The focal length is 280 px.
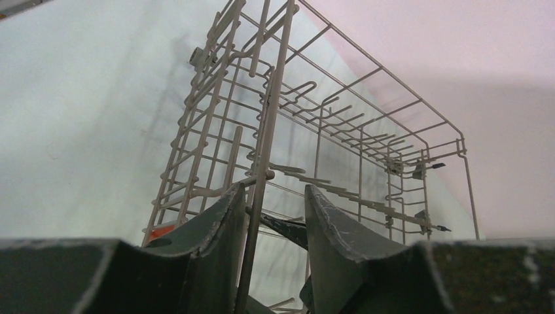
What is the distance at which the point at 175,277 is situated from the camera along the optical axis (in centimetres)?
4.9

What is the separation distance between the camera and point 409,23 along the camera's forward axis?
57.0 centimetres

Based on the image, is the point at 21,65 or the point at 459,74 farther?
the point at 459,74

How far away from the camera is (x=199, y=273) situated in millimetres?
62

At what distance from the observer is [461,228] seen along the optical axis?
2.583 feet

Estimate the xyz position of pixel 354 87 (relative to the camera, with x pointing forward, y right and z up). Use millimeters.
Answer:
(651, 174, 163)

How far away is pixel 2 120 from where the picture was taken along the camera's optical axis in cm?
26.5

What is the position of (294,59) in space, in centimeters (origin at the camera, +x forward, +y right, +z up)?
(54.7, 3.0, 19.2)

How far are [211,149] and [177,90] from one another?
9.2 centimetres

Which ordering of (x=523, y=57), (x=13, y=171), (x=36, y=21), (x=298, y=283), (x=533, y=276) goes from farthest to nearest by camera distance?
(x=523, y=57)
(x=298, y=283)
(x=36, y=21)
(x=13, y=171)
(x=533, y=276)

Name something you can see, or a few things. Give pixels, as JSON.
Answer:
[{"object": "upright rack wire", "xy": [261, 163]}]

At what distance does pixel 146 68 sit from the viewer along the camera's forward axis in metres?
0.364

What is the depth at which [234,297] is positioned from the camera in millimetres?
109

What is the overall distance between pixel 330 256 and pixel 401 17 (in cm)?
62.6

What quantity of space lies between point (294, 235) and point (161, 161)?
214 millimetres

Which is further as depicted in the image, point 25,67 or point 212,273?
point 25,67

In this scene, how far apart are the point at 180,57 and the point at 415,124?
601 mm

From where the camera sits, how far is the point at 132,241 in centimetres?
30.1
